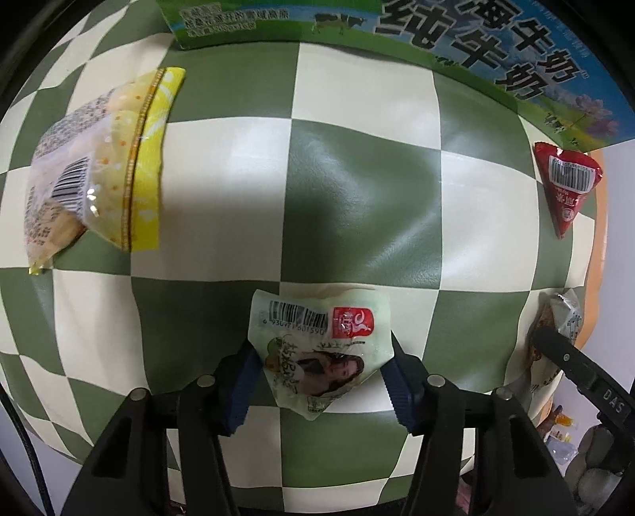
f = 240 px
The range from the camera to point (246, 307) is 106 millimetres.
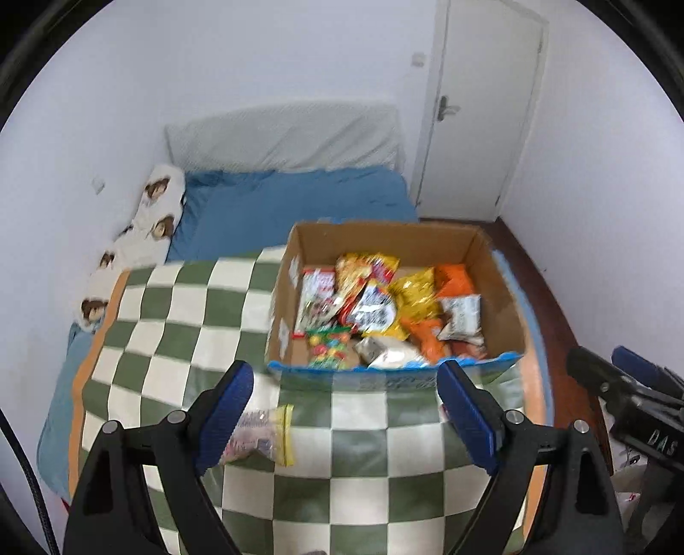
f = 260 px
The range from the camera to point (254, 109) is 1268 millimetres.
